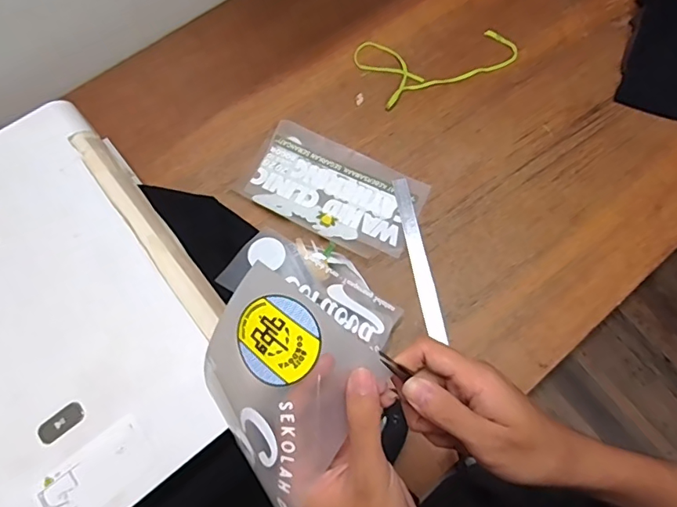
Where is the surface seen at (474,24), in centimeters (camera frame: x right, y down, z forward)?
(26.7, -44.9, 92.6)

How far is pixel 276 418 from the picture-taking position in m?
0.297

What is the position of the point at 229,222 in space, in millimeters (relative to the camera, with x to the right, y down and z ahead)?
(-172, -50, 789)

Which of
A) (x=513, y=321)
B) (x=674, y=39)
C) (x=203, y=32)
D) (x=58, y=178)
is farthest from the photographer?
(x=203, y=32)

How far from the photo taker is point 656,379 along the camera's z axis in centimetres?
144.8

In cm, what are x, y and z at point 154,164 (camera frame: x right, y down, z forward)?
(-30.5, -14.9, 83.0)

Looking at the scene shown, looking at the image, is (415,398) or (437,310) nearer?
(415,398)

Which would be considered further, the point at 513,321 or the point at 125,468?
the point at 513,321

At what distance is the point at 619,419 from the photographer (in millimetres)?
1419

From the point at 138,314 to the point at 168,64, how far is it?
0.552 m

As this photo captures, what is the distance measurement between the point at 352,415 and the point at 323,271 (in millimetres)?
450

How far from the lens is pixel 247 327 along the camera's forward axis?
0.301 meters

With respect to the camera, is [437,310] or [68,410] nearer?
[68,410]

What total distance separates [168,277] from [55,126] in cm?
27.2

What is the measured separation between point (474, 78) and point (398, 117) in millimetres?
167

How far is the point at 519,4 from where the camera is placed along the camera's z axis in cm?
92.6

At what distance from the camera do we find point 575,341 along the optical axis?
730 mm

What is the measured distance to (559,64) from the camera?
0.881 metres

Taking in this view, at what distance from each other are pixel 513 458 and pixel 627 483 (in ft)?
0.278

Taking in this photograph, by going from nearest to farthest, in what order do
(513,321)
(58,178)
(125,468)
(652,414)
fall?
(125,468)
(58,178)
(513,321)
(652,414)

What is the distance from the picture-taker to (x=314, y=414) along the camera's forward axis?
0.300m

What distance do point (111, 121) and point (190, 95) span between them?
0.457 feet

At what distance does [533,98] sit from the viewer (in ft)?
2.829
